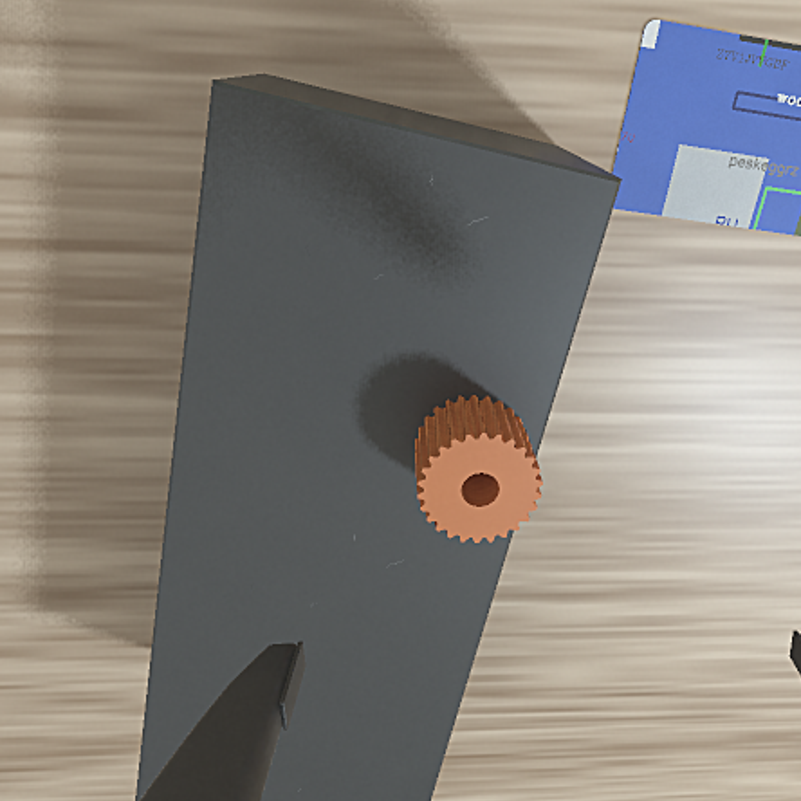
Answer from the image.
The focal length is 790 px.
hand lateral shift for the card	Right 76 mm
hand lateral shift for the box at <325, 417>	Left 47 mm
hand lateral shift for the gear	Left 12 mm
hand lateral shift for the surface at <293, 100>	Left 49 mm
